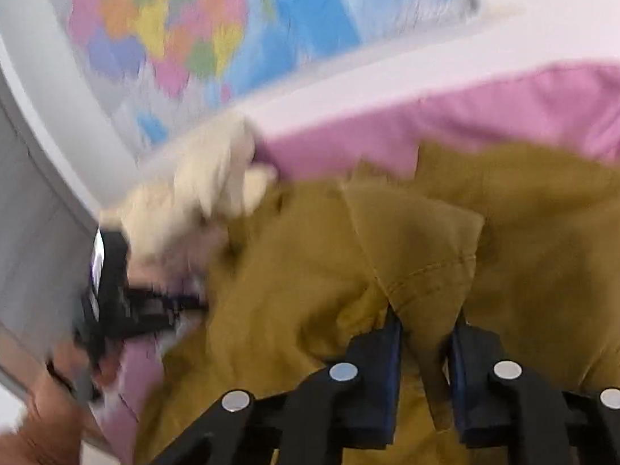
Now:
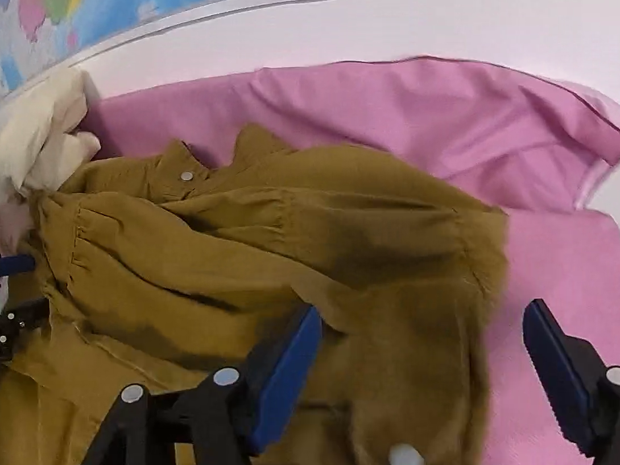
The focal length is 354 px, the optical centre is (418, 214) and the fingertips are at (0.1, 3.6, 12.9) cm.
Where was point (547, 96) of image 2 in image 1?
out of view
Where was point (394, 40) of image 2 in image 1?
[528, 55]
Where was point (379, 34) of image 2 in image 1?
[516, 52]
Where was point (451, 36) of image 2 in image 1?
[570, 44]
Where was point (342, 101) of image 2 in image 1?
[499, 110]
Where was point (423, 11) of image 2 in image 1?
[544, 28]
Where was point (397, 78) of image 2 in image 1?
[538, 85]
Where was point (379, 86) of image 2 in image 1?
[526, 94]
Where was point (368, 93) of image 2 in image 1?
[519, 100]
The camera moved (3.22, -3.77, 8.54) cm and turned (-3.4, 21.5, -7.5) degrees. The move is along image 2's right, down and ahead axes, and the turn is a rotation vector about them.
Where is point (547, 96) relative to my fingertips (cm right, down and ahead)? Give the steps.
Match in image 1: out of view, so can't triangulate
Estimated depth ≈ 29.3 cm
Right of the camera ≈ 11.7 cm
Down from the camera ≈ -10.7 cm
From the fingertips = (right, down, depth) - fingertips = (11.7, -10.7, 29.3) - (0.1, 3.6, 12.9) = (11.6, -14.3, 16.4) cm
If I closed now, would that point be between the fingertips? no
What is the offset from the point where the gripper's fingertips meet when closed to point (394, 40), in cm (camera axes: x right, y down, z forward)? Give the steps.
Match in image 1: (528, 55)
Lens distortion: too large to triangulate
Estimated depth ≈ 29.8 cm
Right of the camera ≈ -2.3 cm
Down from the camera ≈ -16.0 cm
From the fingertips = (right, down, depth) - fingertips = (-2.3, -16.0, 29.8) - (0.1, 3.6, 12.9) = (-2.4, -19.6, 16.9) cm
If I closed now, would that point be between the fingertips? no
